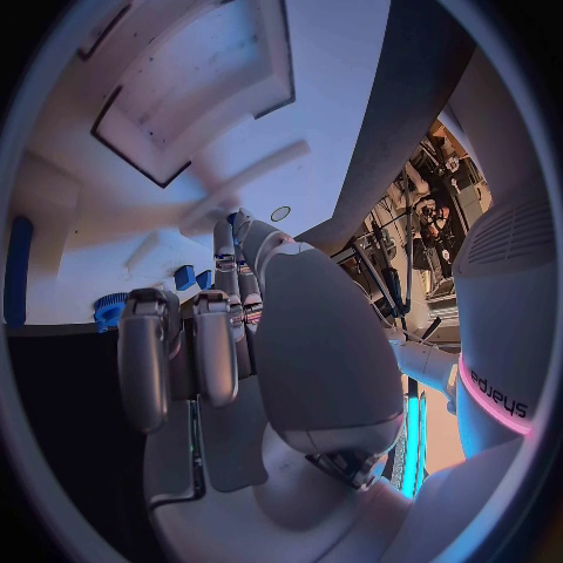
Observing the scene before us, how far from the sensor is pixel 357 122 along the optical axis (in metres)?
0.089

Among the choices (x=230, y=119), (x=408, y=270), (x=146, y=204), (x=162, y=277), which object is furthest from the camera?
(x=408, y=270)

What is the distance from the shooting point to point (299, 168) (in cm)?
11.4

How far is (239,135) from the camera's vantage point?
7.1 centimetres

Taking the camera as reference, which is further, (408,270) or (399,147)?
(408,270)

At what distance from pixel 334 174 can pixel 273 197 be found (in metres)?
0.069

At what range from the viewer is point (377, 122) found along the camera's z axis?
0.094 metres

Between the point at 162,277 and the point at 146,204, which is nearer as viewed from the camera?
the point at 146,204

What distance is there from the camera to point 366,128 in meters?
0.098

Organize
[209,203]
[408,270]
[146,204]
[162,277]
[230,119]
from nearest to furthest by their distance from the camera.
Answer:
[230,119], [146,204], [209,203], [162,277], [408,270]

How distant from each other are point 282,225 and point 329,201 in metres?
0.069

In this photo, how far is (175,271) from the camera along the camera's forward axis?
158 mm

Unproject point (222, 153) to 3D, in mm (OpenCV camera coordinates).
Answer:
(-31, -58, 75)

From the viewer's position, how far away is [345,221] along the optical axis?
12.33 inches

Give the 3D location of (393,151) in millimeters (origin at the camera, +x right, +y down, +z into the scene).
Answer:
(143, -128, 140)

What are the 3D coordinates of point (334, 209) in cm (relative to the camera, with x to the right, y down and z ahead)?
(9.0, -9.1, 23.3)

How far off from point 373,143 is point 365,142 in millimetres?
14

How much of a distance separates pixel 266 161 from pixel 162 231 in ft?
0.294

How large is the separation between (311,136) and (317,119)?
12 millimetres

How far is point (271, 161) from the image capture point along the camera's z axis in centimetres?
9.6

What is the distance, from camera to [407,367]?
0.378m

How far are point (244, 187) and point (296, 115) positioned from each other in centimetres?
5.3

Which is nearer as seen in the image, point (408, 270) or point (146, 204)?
point (146, 204)
